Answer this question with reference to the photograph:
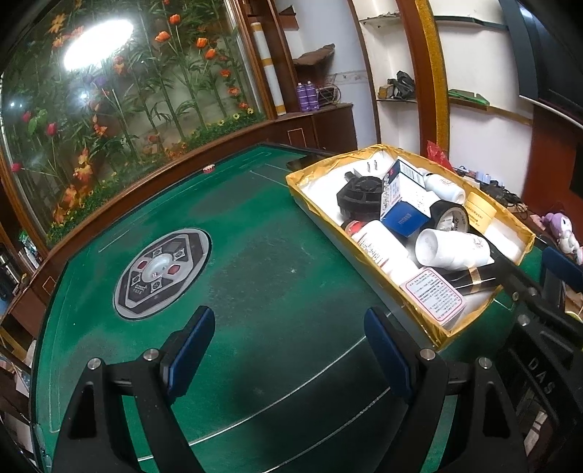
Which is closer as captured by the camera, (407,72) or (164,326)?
(164,326)

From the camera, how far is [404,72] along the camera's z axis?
85.5cm

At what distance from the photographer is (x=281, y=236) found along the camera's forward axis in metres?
0.290

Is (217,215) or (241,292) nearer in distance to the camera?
(241,292)

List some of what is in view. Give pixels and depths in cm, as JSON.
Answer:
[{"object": "gold-edged cardboard box", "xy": [410, 310], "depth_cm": 13.0}, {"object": "round grey control panel", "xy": [161, 267], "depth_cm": 30.2}, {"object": "green felt table", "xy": [255, 277], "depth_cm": 24.5}]

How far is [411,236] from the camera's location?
184mm

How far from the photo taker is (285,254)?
0.859 feet

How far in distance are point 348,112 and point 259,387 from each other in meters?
1.759

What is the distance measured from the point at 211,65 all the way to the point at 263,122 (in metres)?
0.555

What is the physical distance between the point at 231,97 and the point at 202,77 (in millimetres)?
246

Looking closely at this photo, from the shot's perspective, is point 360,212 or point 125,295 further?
point 125,295

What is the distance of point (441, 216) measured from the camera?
0.528 feet

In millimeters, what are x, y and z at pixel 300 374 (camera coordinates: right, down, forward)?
(9, 99, 151)

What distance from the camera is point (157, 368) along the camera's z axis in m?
0.063

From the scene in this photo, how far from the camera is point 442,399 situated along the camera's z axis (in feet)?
0.143

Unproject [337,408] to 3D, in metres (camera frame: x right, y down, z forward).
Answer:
(0.034, 0.114, 0.124)

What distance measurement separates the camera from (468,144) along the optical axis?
2.719 feet

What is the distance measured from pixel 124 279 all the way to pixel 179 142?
1166 mm
